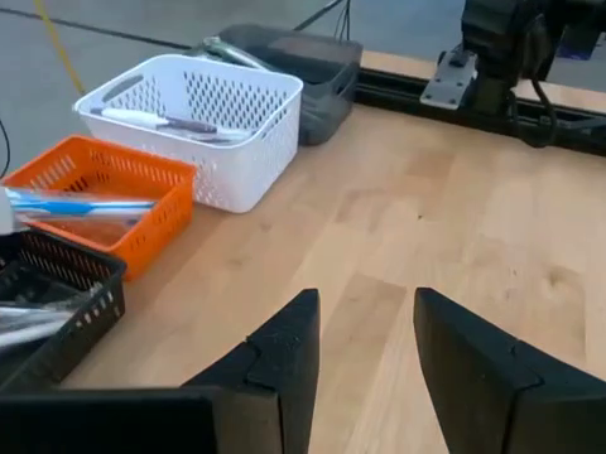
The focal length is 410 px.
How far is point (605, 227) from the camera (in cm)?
39.8
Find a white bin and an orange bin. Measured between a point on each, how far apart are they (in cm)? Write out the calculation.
White bin: pixel (217, 93), depth ≈ 48.3 cm
Orange bin: pixel (91, 165), depth ≈ 42.1 cm
Difference across the image ≈ 14.9 cm
Depth difference = 48.3 - 42.1 = 6.2 cm
Straight-line distance = √(difference across the image² + depth difference²) = √(14.9² + 6.2²) = 16.1 cm
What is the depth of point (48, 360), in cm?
25.9
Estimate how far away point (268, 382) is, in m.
0.060
